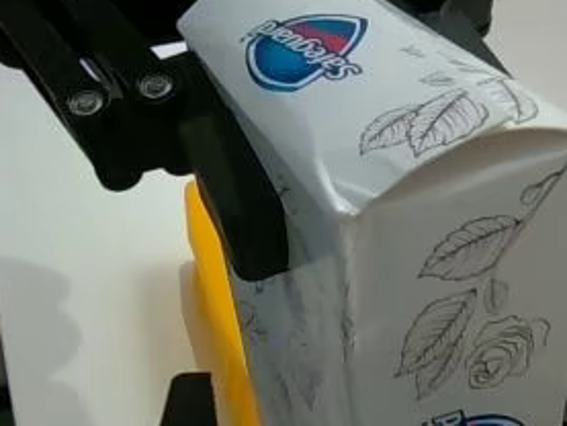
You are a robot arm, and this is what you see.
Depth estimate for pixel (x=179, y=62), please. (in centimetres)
~13.1 centimetres.
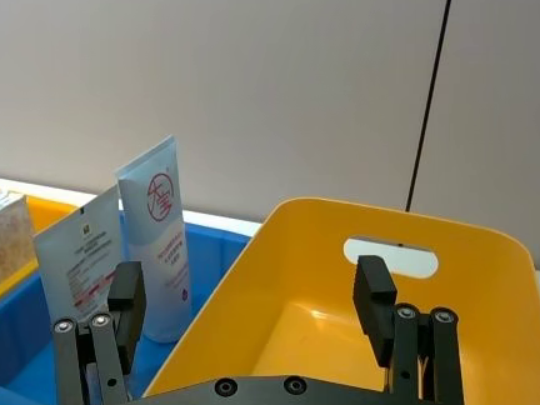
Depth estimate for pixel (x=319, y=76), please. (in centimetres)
~52.5 centimetres.
